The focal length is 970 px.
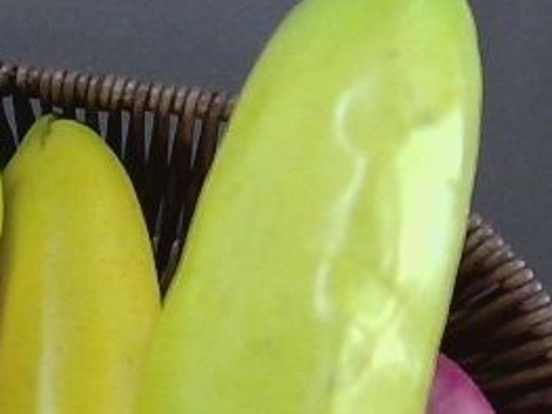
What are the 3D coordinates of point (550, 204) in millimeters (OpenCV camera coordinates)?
(72, 0, 272)

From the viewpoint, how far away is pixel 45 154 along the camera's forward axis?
0.686ft

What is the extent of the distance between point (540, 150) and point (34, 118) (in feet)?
0.442

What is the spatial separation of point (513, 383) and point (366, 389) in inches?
4.82

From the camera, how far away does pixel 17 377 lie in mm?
178

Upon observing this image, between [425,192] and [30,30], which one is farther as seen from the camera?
[30,30]

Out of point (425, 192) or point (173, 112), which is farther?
point (173, 112)

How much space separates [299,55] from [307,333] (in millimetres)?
41

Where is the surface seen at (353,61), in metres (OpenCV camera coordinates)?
(0.010, -0.019, 0.135)

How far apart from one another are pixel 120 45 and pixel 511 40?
10.7 cm

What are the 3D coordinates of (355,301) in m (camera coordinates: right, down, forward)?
(0.010, 0.012, 0.124)

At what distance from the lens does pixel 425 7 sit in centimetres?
14.2

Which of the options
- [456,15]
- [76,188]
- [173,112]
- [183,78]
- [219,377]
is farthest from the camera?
[183,78]

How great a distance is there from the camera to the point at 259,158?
0.436 ft

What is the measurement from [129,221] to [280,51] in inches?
2.88

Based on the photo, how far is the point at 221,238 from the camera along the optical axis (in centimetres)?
13.0

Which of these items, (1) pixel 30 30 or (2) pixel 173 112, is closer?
(2) pixel 173 112

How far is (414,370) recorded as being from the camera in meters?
0.128

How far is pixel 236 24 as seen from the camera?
281 millimetres

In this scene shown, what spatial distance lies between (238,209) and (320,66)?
2.3 centimetres

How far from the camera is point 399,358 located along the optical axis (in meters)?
0.126

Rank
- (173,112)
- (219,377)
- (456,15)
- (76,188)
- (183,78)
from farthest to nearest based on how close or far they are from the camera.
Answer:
(183,78), (173,112), (76,188), (456,15), (219,377)

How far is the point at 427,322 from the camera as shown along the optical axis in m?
0.130
